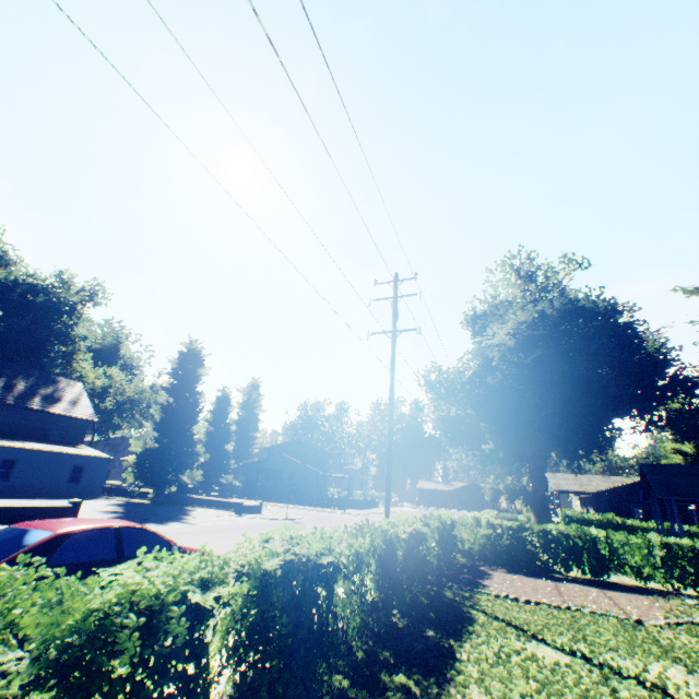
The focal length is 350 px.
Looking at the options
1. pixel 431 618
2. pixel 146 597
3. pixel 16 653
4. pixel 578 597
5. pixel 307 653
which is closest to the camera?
pixel 16 653

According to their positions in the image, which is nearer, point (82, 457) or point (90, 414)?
point (82, 457)

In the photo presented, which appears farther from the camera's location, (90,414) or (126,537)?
(90,414)

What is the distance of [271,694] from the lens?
4.39 metres

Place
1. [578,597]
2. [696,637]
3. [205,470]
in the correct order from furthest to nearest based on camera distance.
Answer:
[205,470]
[578,597]
[696,637]

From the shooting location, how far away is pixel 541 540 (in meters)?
14.4

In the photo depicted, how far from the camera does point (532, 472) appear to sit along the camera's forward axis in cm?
3288

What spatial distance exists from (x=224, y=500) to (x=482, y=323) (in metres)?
28.2

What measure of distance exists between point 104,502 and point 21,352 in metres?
22.4

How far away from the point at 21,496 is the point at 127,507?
345 inches

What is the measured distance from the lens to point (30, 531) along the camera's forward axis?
5254 millimetres

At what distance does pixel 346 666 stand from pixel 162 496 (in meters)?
33.1

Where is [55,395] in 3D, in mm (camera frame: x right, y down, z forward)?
(-29240, 4611, 34719)

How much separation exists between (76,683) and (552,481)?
52.7 m

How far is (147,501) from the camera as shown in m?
31.1

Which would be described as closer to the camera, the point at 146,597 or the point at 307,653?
the point at 146,597

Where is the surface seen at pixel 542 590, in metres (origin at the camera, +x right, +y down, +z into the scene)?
(6.22, 7.77, 11.27)

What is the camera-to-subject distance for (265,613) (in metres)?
3.73

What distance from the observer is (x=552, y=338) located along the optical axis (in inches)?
1029

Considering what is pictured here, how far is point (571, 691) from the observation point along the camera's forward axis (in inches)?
201

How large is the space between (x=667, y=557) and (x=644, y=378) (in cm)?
2478

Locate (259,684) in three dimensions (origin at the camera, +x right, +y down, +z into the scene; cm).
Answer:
(-91, 337, 352)

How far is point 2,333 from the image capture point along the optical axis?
1421 inches
